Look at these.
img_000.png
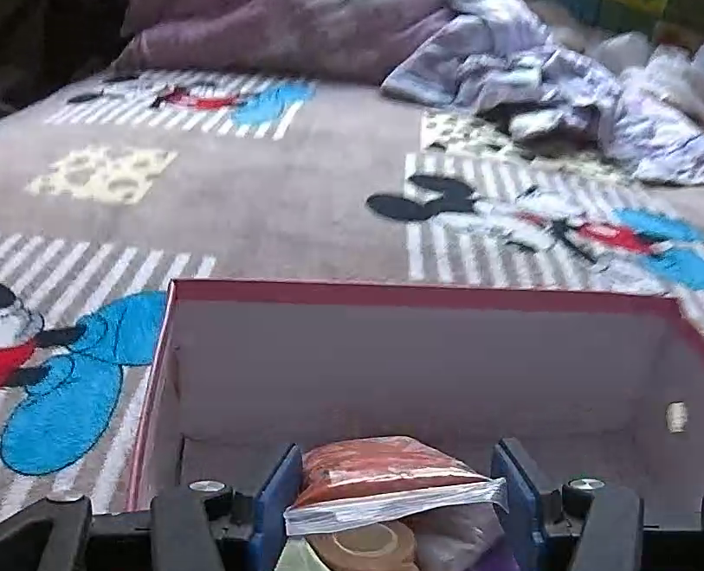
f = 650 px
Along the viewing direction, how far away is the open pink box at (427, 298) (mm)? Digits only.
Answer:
316
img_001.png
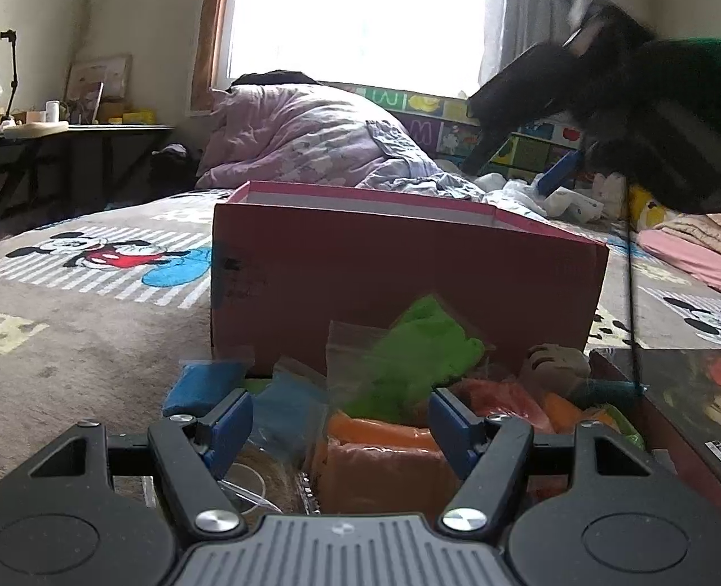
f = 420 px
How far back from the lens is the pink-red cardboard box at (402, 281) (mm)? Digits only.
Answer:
246
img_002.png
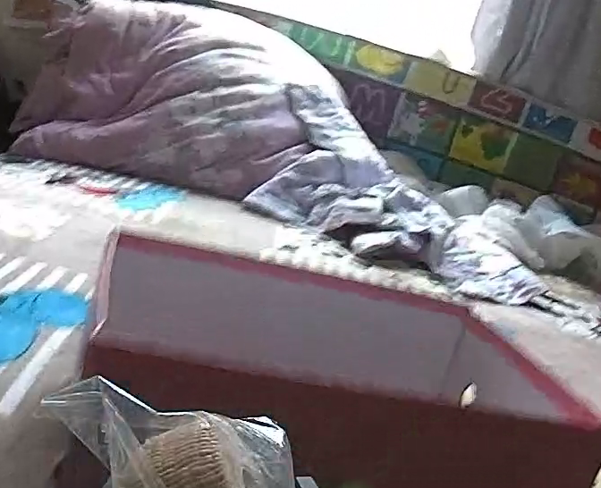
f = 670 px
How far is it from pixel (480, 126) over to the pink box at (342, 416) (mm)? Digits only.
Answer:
1669
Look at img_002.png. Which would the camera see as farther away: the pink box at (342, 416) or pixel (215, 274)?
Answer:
pixel (215, 274)
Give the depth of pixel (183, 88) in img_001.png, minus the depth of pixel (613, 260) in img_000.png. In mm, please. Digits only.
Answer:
1056
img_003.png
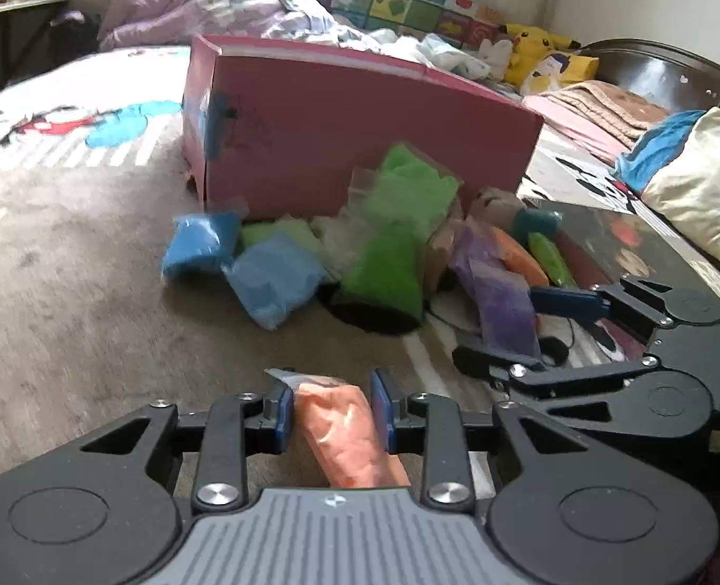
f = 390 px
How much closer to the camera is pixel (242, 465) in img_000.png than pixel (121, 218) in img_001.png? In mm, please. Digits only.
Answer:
359
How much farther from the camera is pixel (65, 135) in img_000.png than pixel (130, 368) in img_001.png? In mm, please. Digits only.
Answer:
488
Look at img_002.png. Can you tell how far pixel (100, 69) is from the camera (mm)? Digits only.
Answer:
1291
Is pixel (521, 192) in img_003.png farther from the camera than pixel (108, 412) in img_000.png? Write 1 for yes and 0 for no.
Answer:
1
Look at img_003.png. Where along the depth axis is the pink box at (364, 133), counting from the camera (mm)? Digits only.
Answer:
231
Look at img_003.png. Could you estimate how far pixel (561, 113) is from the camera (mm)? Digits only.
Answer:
1035
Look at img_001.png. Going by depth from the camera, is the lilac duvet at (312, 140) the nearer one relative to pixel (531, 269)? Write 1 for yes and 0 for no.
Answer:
0
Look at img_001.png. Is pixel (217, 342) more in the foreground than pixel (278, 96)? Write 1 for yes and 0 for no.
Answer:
1
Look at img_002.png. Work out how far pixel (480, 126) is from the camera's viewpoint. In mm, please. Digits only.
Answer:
1819
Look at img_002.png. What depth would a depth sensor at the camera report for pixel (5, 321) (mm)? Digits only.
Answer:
489
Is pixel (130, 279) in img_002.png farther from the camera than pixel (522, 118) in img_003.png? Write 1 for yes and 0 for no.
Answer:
1
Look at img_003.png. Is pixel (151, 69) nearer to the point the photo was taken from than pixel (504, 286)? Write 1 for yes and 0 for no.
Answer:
0
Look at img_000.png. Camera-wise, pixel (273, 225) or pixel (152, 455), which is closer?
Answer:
pixel (152, 455)
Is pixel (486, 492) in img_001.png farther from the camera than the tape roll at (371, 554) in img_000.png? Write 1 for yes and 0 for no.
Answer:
0
